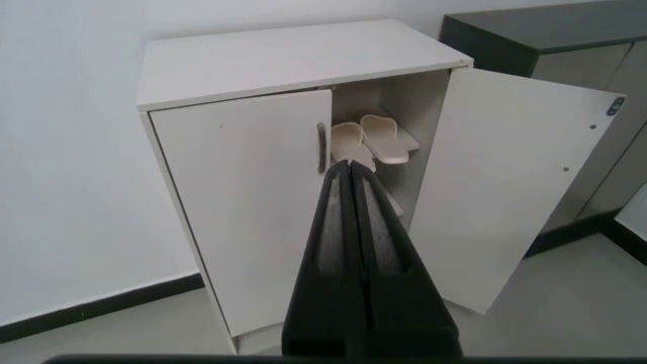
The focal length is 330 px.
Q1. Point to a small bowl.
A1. Can't see any small bowl.

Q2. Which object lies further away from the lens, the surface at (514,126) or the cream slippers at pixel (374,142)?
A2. The cream slippers at pixel (374,142).

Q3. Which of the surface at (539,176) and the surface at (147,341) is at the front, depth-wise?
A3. The surface at (539,176).

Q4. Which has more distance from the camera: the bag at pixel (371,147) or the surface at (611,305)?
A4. Not in the image.

